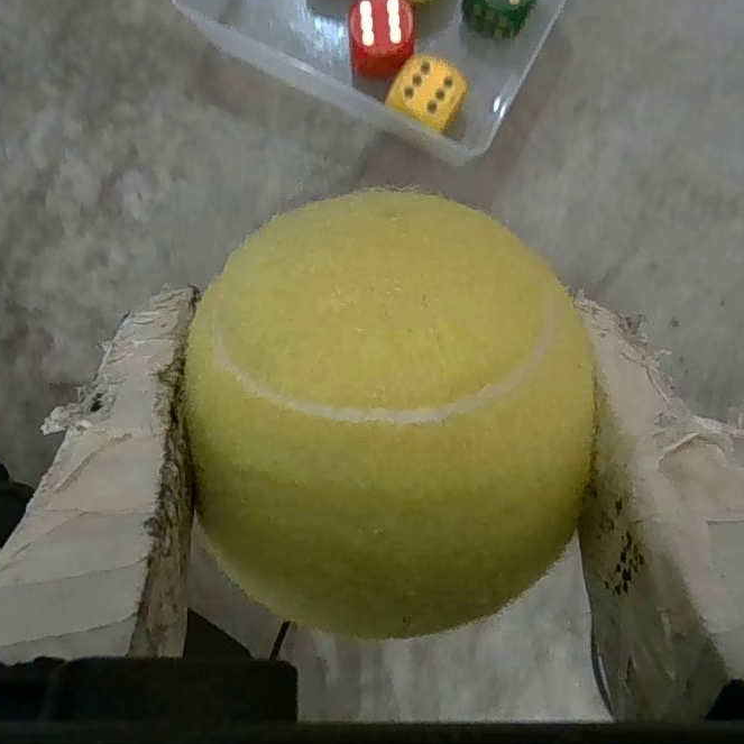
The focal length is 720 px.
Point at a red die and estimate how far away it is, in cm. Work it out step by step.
Location: (380, 16)
Endpoints: (349, 33), (413, 33)
Size in pixels = 413 − 349 = 64 px
Actual size ≈ 4.8 cm
Distance from the camera = focal length × actual size / size in pixels = 720 × 4.8 / 64 = 54.0 cm
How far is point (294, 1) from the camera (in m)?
0.597
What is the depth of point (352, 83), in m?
0.593
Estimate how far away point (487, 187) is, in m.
0.587
